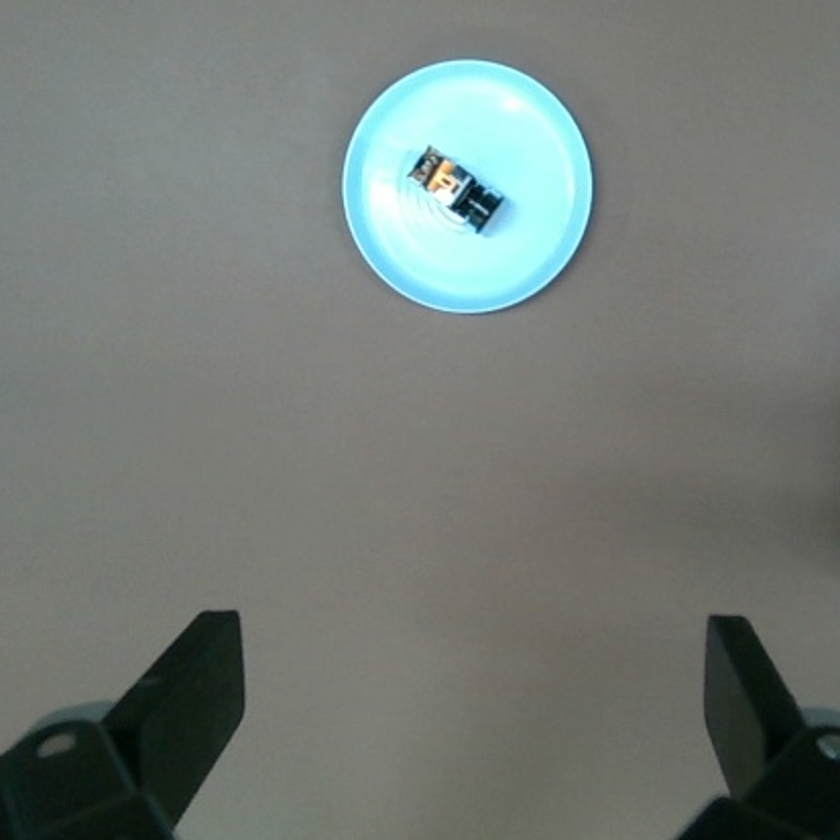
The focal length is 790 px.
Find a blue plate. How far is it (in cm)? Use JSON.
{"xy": [483, 112], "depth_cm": 59.1}
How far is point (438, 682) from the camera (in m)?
0.65
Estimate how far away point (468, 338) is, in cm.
61.6
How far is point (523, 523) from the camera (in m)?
0.63
